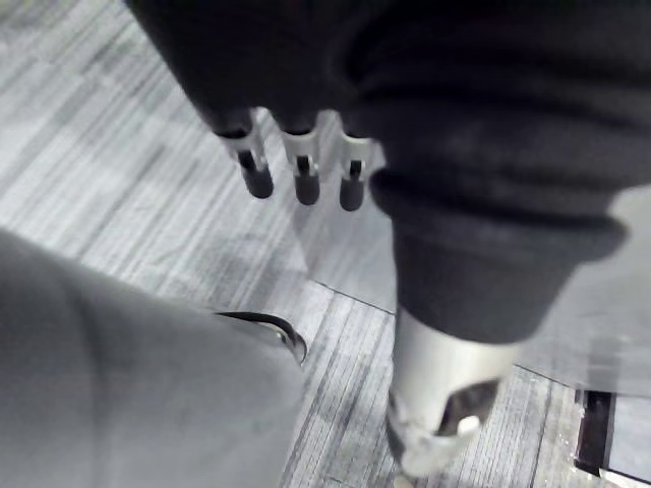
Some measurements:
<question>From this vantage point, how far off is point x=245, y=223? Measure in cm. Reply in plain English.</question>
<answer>About 54.9 centimetres from the camera.</answer>
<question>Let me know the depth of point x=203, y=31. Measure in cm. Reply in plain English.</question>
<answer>Maybe 6.1 centimetres.</answer>
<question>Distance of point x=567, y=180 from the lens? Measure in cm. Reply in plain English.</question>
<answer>Around 6.2 centimetres.</answer>
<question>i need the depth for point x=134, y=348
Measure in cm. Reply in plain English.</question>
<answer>Close to 11.1 centimetres.</answer>
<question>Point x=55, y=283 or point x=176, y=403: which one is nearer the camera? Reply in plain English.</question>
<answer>Point x=55, y=283 is the nearer one.</answer>
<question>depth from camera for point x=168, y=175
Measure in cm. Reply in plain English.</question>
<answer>Around 55.7 centimetres.</answer>
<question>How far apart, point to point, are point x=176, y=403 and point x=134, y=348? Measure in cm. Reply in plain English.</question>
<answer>~3.2 centimetres</answer>
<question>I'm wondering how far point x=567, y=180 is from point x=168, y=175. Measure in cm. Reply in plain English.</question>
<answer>61.8 centimetres or so.</answer>
